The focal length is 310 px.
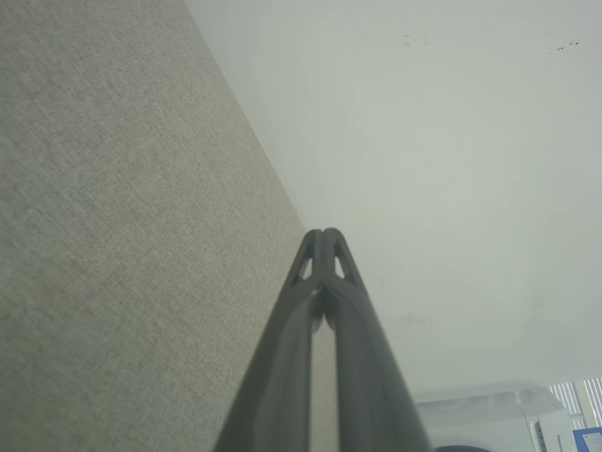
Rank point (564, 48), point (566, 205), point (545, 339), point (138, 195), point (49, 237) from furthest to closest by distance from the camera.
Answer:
point (545, 339), point (566, 205), point (564, 48), point (138, 195), point (49, 237)

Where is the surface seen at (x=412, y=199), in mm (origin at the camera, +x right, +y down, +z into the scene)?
(243, -59, 648)

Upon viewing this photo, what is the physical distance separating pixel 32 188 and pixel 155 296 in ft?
0.276

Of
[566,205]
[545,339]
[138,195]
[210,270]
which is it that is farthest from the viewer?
[545,339]

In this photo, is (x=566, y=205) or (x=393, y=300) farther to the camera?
(x=393, y=300)

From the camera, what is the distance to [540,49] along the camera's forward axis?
447 mm

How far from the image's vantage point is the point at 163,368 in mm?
192

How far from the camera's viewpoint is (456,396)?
3.764ft

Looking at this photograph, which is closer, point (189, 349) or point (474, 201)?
point (189, 349)

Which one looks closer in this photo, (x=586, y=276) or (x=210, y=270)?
(x=210, y=270)

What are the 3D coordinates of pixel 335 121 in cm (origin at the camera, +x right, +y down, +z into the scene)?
(6.7, -19.8, 57.2)

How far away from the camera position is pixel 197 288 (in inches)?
9.04

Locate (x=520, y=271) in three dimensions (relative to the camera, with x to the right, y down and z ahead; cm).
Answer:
(56.5, 11.8, 73.4)

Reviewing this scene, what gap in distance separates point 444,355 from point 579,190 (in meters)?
0.653

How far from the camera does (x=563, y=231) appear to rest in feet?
2.122

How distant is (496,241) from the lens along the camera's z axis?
26.98 inches

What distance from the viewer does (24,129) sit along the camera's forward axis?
0.153 meters

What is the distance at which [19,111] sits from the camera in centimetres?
15.3

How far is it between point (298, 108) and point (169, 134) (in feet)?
1.212

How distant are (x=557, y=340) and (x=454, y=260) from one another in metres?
0.443

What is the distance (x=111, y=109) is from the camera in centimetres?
20.1

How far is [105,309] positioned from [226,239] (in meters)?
0.114

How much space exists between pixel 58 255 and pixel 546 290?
1.002 meters
